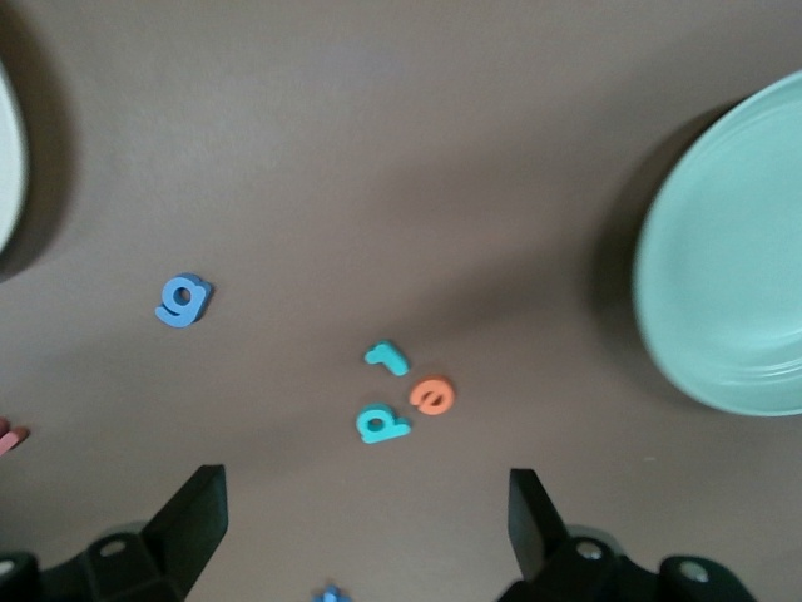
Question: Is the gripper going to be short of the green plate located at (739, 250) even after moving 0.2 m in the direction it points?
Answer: Nope.

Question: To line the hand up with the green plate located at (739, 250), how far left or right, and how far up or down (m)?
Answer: right 0.211, then up 0.076

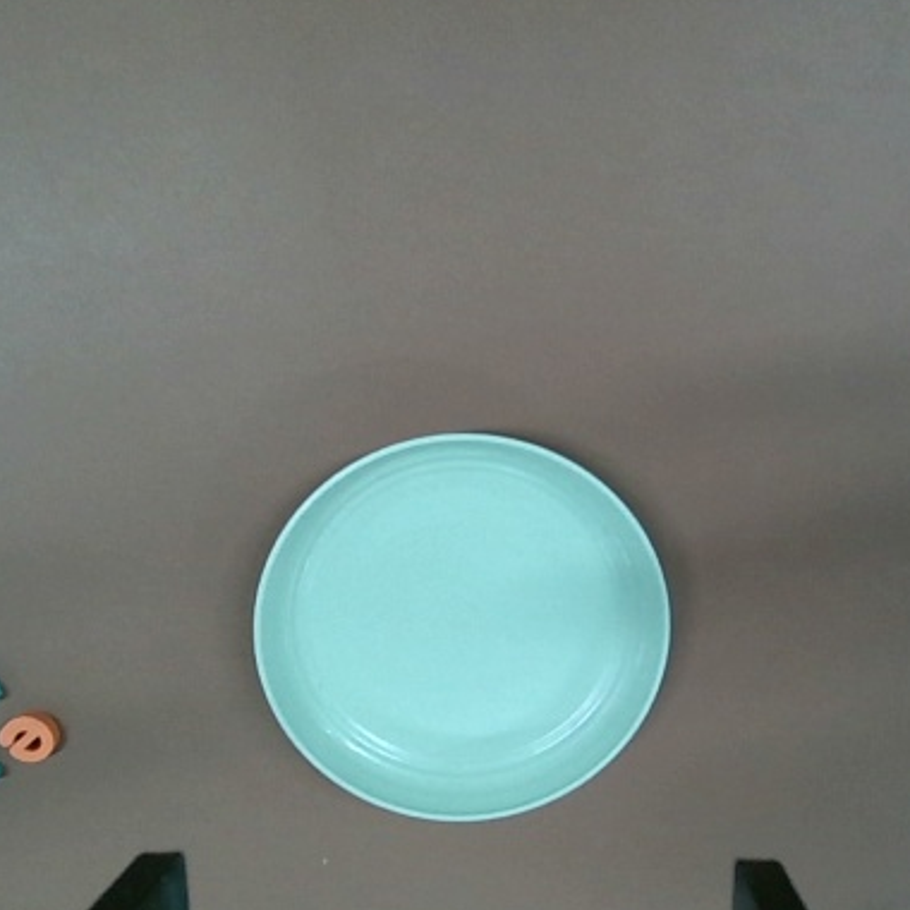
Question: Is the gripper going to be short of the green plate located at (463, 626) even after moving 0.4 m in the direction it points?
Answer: Nope.

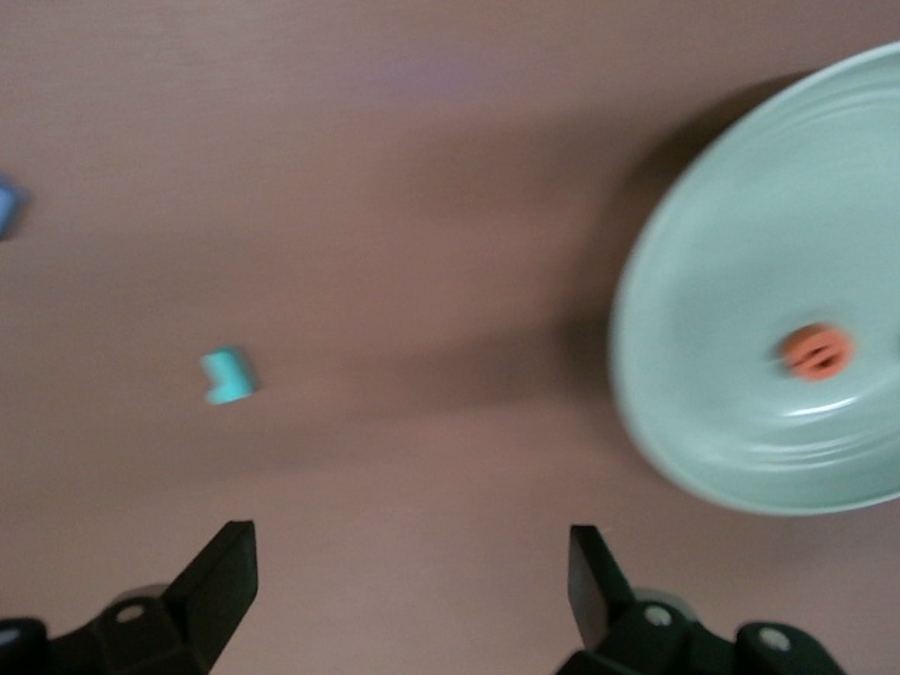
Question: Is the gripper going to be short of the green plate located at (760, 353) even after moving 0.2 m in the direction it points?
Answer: Nope.

